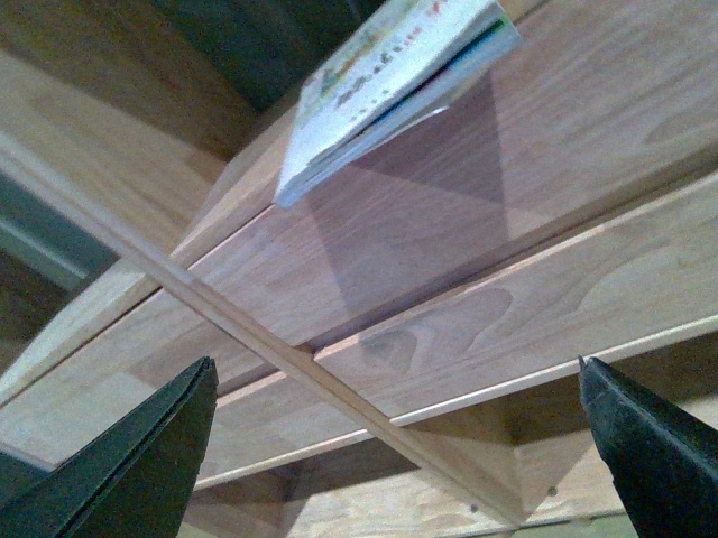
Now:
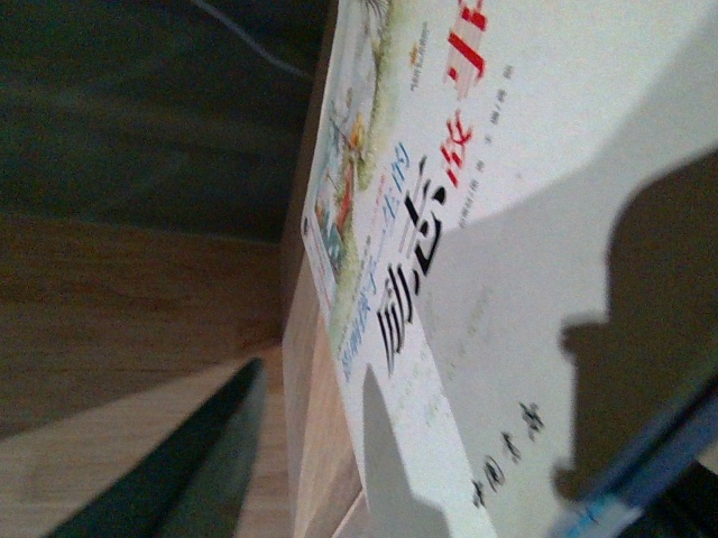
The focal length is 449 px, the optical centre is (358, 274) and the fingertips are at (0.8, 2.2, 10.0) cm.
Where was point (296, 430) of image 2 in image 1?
[216, 197]
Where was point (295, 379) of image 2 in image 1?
[231, 175]
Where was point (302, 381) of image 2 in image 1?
[238, 174]
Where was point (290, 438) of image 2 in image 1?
[205, 203]
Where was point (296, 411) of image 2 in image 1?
[221, 189]
